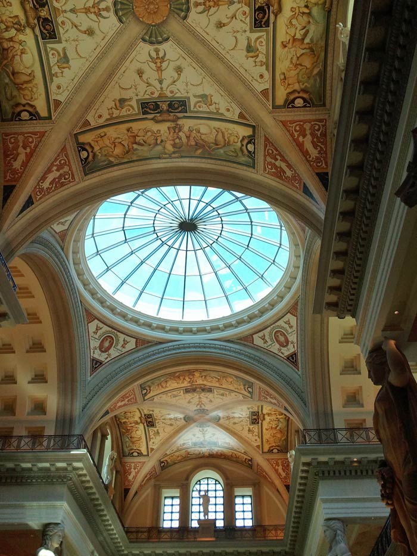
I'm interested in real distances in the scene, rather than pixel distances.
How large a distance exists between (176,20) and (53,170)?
354 cm

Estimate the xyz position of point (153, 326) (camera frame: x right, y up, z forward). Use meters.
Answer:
(-1.57, -1.39, 17.03)

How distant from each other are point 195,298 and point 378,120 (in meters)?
12.0

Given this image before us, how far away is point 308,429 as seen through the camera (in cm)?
1480

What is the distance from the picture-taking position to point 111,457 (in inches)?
715

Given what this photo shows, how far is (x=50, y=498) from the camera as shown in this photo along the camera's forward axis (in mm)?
13344

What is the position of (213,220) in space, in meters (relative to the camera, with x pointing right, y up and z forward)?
(0.14, 1.64, 16.73)

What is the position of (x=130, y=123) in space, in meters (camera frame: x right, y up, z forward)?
(-1.47, 2.91, 11.12)

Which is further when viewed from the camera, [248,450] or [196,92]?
[248,450]

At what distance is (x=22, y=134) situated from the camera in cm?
1085

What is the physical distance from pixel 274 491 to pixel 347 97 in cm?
1622

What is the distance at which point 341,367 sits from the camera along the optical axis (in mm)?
15523

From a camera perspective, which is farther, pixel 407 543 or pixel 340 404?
pixel 340 404

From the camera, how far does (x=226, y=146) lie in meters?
11.3

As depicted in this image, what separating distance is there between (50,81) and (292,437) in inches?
533

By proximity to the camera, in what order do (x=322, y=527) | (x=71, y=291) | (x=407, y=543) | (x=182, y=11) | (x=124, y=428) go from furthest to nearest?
(x=124, y=428)
(x=71, y=291)
(x=322, y=527)
(x=182, y=11)
(x=407, y=543)

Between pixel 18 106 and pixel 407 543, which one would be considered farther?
pixel 18 106

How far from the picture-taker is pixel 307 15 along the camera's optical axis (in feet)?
31.1

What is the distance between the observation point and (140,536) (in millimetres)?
19188

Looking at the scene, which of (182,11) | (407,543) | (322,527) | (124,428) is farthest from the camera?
(124,428)

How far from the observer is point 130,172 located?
11.6 meters

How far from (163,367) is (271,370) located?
10.00 ft

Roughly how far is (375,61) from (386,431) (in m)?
4.24
